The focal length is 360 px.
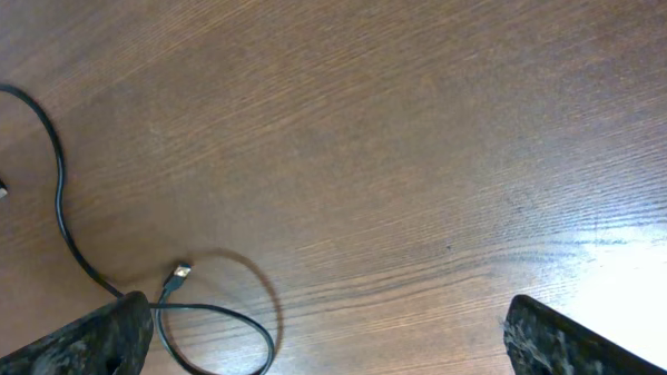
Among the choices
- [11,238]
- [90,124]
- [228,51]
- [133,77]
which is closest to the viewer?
[228,51]

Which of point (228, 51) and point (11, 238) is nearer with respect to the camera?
point (228, 51)

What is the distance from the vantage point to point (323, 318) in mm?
341

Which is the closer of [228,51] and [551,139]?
[551,139]

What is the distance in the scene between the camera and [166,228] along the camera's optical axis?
0.354 m

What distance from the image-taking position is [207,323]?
1.221 ft

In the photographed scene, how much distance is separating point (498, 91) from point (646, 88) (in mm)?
92

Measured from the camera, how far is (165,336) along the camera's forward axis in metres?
0.387

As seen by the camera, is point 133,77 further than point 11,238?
No

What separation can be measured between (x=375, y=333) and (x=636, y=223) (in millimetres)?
222

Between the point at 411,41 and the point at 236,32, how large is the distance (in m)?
0.140

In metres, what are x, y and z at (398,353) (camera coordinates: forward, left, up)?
(0.332, -0.059, -0.153)

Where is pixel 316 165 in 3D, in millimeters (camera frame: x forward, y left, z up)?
(306, 14, 19)

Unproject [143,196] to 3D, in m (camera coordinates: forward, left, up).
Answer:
(0.351, 0.188, -0.009)

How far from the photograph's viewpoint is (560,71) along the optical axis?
0.251 metres

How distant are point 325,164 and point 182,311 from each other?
8.89 inches

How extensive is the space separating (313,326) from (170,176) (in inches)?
7.77

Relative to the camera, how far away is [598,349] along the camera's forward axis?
0.066m

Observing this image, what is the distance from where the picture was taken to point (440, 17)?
0.851ft

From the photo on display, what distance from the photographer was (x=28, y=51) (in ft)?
1.115

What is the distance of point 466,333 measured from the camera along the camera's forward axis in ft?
1.028

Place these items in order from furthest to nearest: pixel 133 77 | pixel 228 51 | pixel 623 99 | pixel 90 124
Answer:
pixel 90 124 > pixel 133 77 > pixel 228 51 > pixel 623 99

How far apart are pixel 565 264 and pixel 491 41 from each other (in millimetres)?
179
